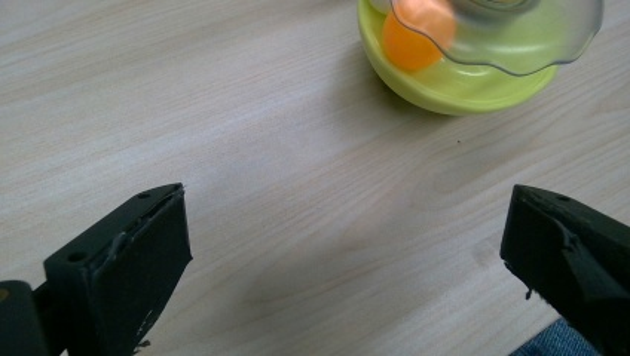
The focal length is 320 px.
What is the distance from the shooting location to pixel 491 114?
0.533 feet

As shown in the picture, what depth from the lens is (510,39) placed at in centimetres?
10.6

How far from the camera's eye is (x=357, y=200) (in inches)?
5.57

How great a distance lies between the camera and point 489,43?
10.5 cm

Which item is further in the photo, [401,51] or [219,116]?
[219,116]

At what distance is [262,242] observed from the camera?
0.432ft

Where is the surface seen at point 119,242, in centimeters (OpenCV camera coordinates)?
(-3.8, 1.3, 6.3)

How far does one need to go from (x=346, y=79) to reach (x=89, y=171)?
0.122 meters

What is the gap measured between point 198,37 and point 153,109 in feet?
0.142

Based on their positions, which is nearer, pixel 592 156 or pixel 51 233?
pixel 51 233

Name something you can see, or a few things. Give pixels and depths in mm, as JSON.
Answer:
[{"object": "toy", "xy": [462, 51], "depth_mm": 106}]

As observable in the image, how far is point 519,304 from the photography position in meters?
0.136

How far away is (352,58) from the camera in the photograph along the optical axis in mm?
164

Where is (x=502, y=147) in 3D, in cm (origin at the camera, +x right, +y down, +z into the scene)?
(9.3, -1.5, 15.8)

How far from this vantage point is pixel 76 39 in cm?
15.0

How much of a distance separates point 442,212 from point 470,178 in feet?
0.076

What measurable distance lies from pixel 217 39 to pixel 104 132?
68mm

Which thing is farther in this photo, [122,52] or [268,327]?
[122,52]
